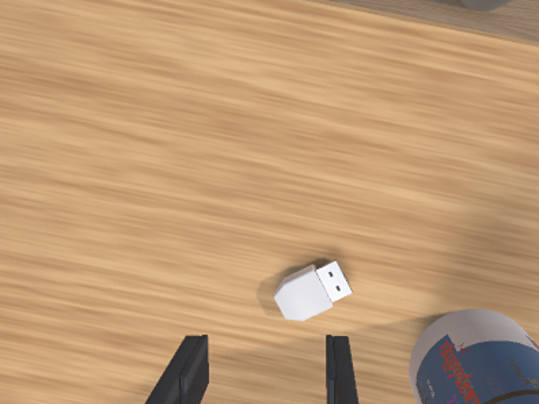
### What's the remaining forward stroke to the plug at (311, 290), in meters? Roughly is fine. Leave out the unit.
0.10

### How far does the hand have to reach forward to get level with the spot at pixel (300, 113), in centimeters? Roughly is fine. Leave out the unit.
10

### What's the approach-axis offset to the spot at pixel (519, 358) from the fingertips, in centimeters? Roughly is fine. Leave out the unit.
6

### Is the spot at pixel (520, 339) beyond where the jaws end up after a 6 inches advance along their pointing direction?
No.

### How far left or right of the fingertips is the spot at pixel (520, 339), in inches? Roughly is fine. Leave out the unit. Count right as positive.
+3

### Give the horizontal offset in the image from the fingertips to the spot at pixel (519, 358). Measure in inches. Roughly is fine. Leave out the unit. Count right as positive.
+3

